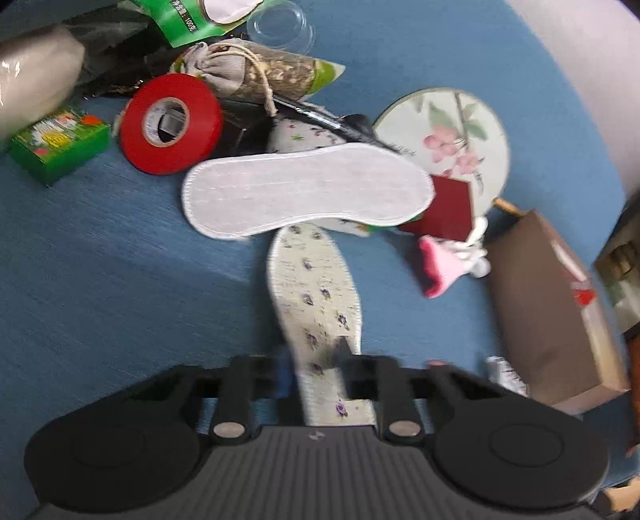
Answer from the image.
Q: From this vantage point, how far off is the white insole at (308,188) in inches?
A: Looks like 8.6 in.
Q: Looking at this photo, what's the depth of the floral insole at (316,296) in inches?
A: Close to 7.1 in.
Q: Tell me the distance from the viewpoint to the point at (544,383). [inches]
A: 9.8 in from the camera.
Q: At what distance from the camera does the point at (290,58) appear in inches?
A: 7.9 in from the camera.
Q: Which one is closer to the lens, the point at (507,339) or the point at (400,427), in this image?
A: Looks like the point at (400,427).
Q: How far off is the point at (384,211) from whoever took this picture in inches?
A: I'd say 9.8 in.
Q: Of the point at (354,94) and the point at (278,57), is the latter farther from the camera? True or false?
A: false
